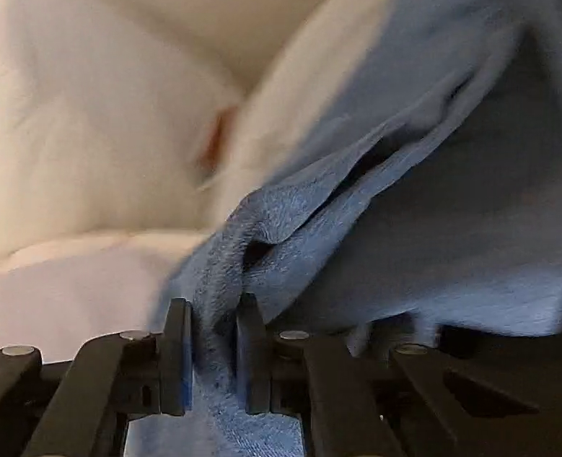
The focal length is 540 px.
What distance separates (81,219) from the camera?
50.2 centimetres

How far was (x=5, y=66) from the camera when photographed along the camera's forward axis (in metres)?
0.426

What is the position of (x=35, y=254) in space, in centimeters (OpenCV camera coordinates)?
(-22.8, 2.7, 46.6)

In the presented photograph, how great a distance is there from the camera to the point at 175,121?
22.06 inches

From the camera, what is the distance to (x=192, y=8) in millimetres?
564

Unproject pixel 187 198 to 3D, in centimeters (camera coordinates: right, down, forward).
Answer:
(-9.8, -3.1, 55.7)

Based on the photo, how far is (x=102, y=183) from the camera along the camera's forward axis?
1.654 ft

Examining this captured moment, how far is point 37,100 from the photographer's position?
453 millimetres

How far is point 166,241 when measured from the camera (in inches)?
17.01

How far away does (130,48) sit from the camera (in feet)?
1.729

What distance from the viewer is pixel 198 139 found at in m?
0.577

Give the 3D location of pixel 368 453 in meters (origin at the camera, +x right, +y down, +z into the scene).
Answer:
(0.012, 0.030, 0.067)
